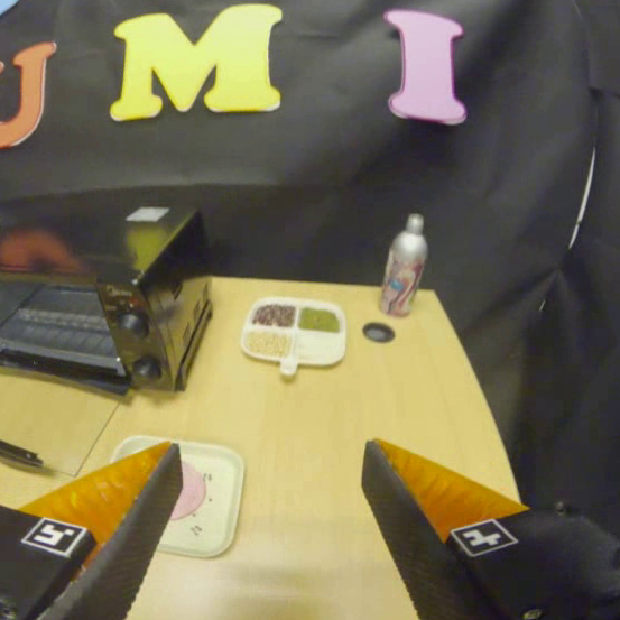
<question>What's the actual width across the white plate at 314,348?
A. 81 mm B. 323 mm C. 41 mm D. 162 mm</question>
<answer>D</answer>
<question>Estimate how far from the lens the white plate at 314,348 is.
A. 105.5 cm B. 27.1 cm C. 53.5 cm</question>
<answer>C</answer>
